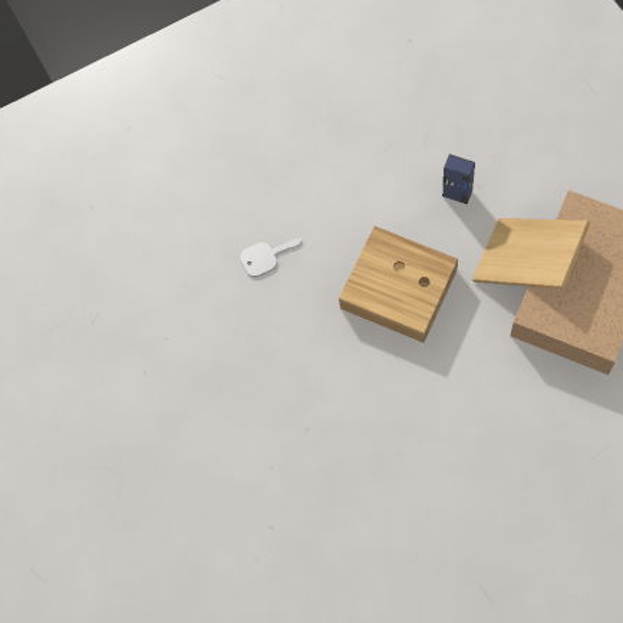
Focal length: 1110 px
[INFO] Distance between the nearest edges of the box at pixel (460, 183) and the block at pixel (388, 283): 6 centimeters
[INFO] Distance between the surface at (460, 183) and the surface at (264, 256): 17 centimeters
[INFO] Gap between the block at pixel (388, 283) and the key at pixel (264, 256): 6 centimeters
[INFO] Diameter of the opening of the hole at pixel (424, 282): 1 centimeter
